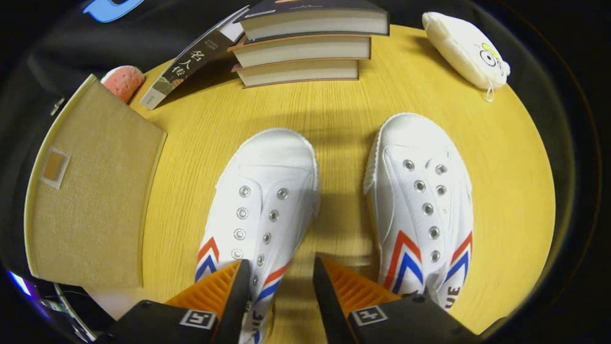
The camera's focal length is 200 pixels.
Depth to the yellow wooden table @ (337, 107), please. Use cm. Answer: 22.8 cm
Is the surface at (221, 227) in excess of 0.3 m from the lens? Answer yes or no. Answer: no
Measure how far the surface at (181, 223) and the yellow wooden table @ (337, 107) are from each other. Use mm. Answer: 244 mm
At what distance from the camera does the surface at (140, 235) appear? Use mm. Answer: 193 mm
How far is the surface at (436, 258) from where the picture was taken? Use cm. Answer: 10.0 cm
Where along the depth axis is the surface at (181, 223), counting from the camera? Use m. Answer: 0.198 m
